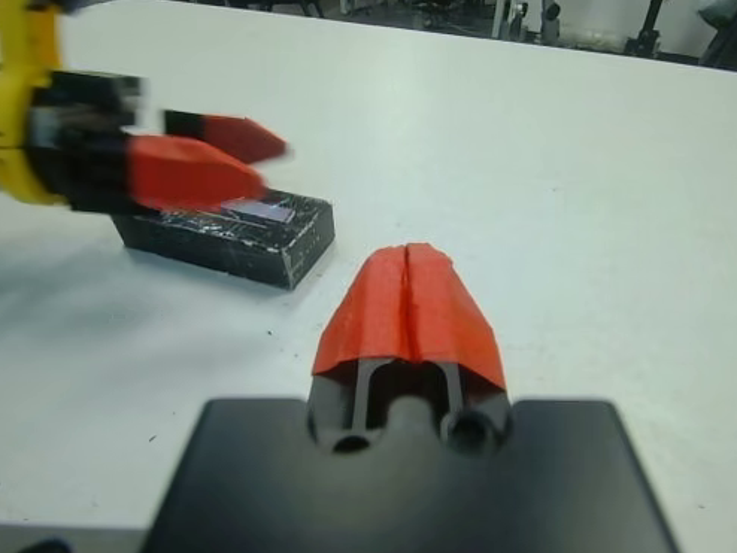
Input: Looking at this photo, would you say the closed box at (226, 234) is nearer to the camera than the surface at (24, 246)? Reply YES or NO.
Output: YES
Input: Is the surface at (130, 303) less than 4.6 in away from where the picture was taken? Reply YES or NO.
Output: NO
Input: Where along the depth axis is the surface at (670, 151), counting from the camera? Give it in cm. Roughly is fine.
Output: 36 cm
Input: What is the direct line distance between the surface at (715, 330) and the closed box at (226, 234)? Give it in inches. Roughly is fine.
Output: 10 in
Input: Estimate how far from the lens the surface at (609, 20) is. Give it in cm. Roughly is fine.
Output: 291 cm
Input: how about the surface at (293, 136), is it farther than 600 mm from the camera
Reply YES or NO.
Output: NO
